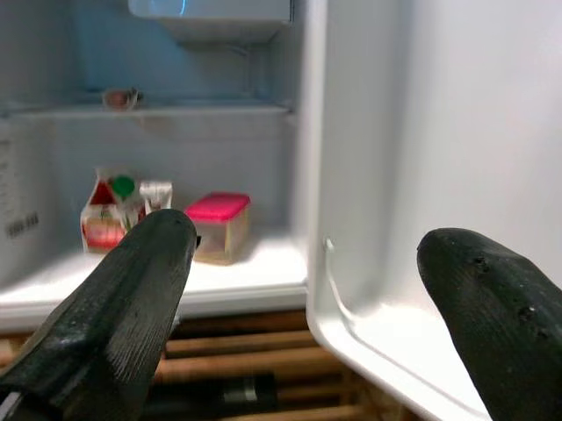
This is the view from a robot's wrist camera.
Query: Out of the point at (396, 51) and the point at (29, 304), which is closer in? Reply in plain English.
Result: The point at (396, 51) is closer.
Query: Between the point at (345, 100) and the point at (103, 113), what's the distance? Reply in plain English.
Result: It's about 31.5 centimeters.
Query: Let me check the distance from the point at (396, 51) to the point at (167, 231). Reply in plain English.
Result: Best guess: 20.4 centimeters.
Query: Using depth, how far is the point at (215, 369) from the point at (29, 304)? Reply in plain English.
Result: My estimate is 21.0 centimeters.
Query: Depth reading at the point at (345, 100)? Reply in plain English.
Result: The depth is 22.4 centimeters.
